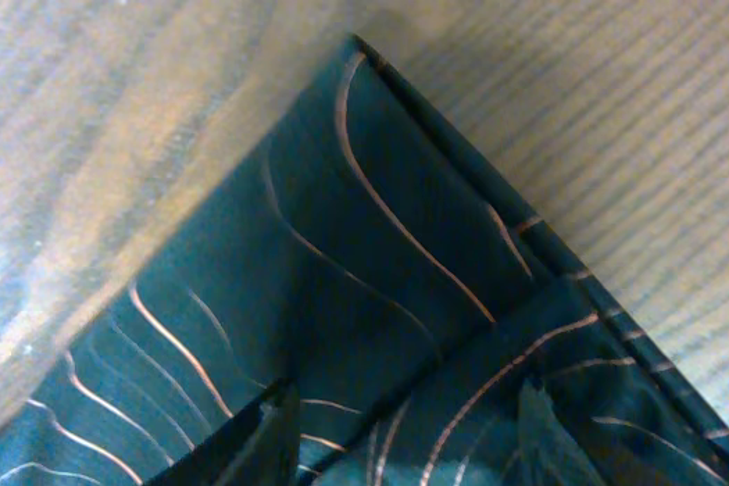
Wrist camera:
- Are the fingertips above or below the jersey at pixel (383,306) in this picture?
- Below
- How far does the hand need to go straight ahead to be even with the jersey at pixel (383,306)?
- 0.016 m
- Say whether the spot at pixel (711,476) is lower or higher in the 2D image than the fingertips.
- Lower
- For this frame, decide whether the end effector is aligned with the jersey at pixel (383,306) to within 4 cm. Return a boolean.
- True
